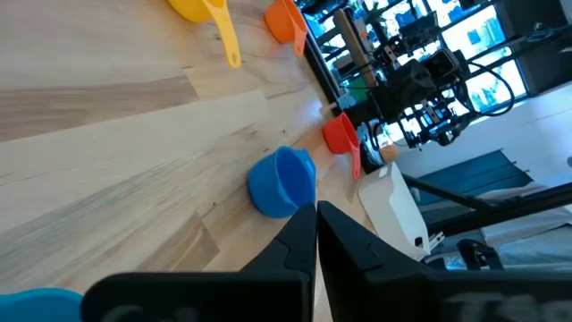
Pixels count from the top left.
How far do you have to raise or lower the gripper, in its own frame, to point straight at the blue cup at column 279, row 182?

down by 6.2 centimeters

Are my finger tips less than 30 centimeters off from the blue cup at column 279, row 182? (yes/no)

yes

